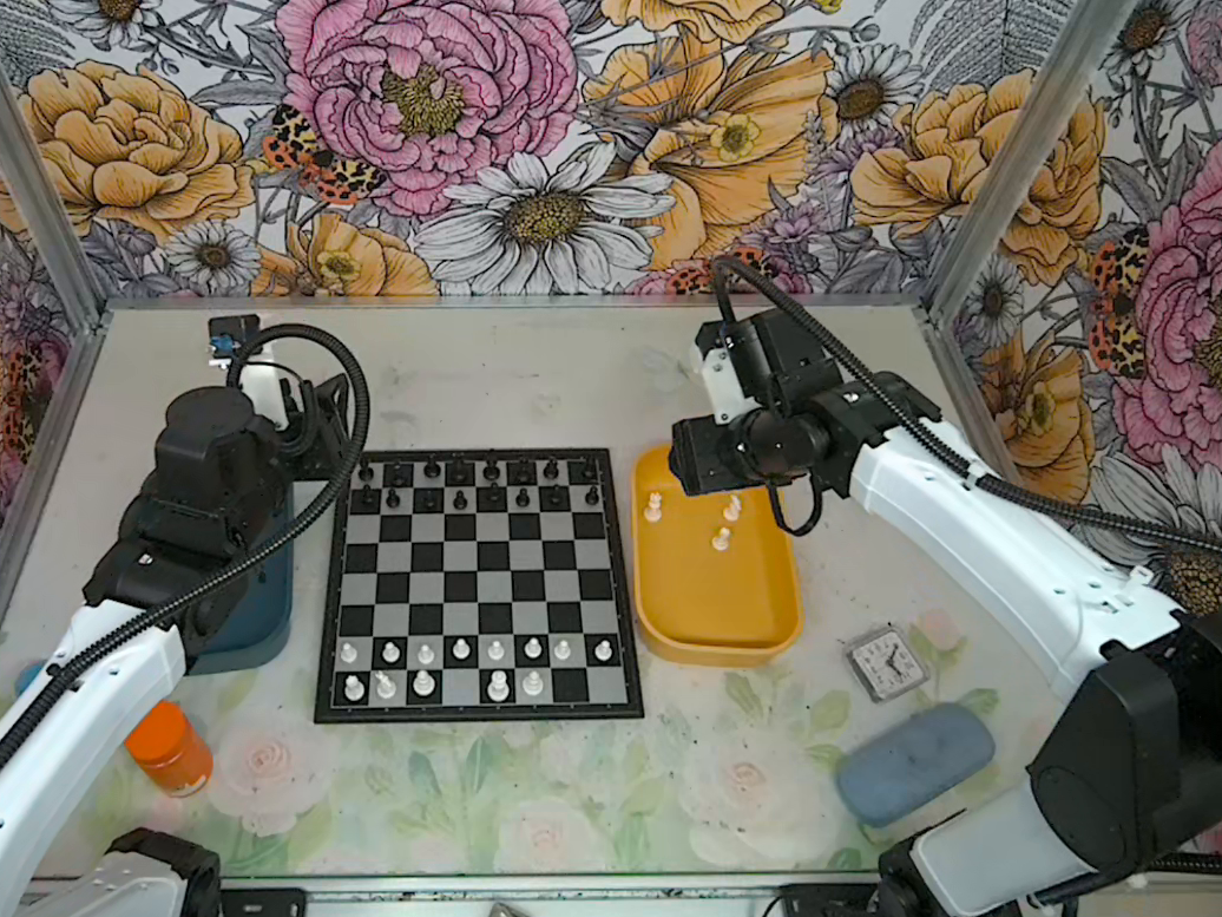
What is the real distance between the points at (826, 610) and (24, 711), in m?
0.778
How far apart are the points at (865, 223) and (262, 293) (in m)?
0.832
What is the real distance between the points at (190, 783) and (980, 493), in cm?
69.5
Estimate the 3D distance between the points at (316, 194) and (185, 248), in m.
0.210
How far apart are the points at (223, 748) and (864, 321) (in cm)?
96.9
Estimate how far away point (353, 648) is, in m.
0.885
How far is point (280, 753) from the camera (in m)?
0.855
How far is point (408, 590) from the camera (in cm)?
94.0
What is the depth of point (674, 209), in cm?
116.1
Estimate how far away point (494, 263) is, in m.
1.237
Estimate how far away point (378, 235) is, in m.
1.195
